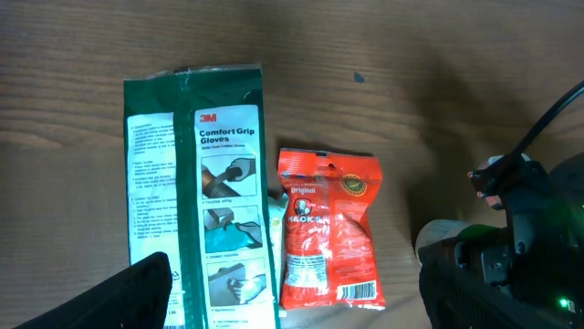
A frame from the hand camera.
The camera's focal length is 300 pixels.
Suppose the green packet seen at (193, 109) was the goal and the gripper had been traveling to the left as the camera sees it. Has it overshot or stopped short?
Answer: Stopped short.
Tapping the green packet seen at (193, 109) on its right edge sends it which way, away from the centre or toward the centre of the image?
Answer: Away from the centre.
